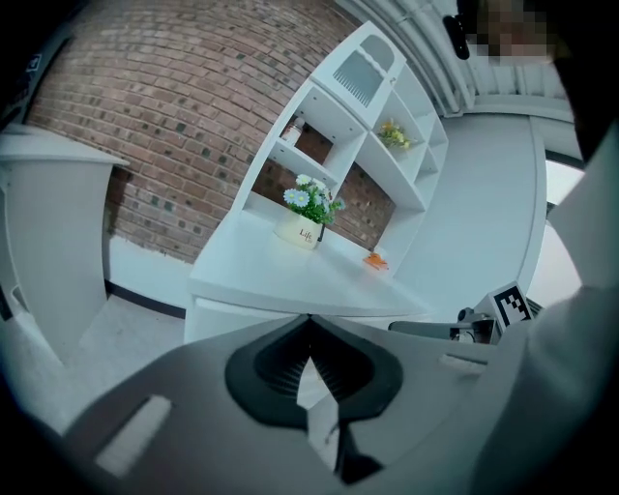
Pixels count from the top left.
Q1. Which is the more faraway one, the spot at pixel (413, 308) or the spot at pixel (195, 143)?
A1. the spot at pixel (195, 143)

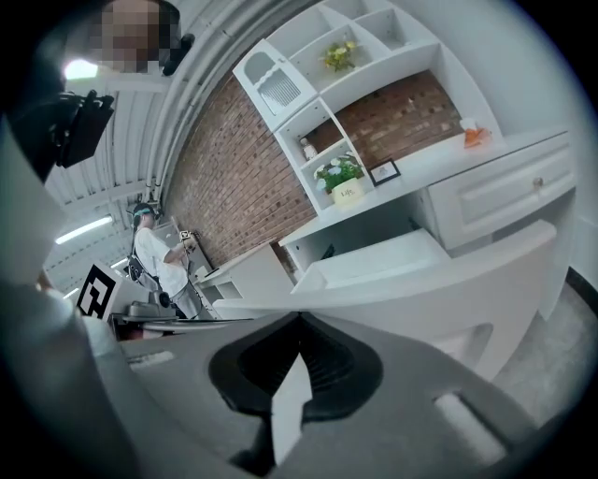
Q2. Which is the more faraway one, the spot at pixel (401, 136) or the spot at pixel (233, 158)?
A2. the spot at pixel (233, 158)

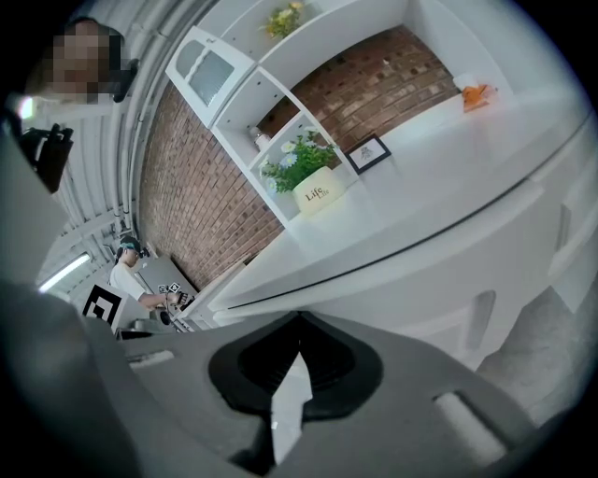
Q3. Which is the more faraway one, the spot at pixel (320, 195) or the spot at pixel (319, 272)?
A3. the spot at pixel (320, 195)

